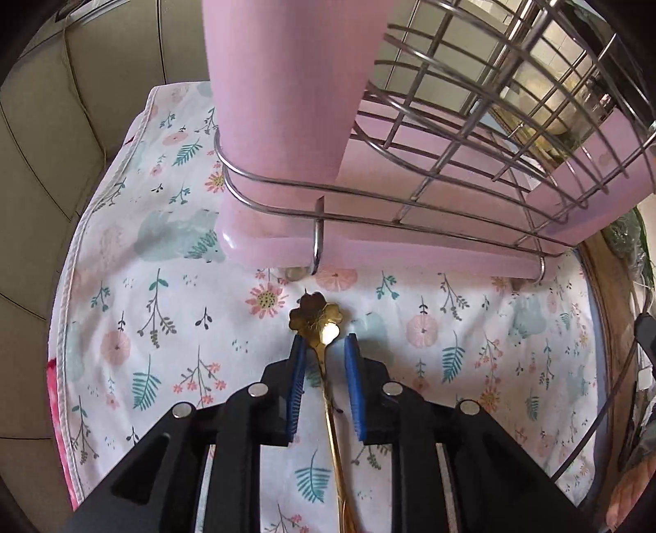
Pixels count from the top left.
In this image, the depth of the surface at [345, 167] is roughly 131 mm.
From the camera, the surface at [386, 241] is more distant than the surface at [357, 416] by 47 mm.
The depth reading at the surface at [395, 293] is 145 mm.
